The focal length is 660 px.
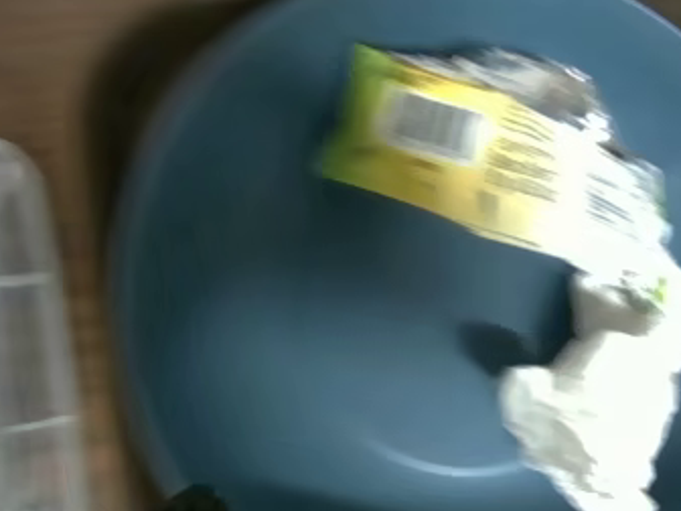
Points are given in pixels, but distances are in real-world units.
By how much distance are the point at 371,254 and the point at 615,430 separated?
0.10 metres

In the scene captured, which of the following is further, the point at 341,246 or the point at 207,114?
the point at 341,246

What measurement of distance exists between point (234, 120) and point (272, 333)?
2.58 inches

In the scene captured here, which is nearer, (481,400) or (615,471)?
(615,471)

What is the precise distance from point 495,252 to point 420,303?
0.03 meters

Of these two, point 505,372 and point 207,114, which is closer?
point 207,114

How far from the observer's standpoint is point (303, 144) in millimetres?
218

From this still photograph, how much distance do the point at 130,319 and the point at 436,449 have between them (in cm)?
10.2

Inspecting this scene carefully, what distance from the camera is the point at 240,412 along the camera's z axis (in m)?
0.20

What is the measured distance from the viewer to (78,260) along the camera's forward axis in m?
0.23

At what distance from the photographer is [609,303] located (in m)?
0.19

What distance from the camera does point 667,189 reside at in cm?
21.8

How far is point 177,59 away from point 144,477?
141 millimetres

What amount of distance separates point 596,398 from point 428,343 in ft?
0.20

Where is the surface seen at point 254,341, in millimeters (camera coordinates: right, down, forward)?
(-25, 27, 209)

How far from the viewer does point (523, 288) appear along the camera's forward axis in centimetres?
22.6

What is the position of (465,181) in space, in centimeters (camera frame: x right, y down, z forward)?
(3.7, -2.2, 19.4)

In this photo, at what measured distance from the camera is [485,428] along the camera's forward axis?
214mm

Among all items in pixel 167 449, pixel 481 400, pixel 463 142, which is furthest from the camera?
pixel 481 400

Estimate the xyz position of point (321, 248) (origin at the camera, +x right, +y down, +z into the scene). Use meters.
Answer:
(-0.005, -0.002, 0.225)

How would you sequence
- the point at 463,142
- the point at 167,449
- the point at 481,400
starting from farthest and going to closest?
the point at 481,400
the point at 463,142
the point at 167,449

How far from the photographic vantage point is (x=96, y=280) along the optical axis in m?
0.23

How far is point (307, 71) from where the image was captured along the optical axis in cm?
20.8
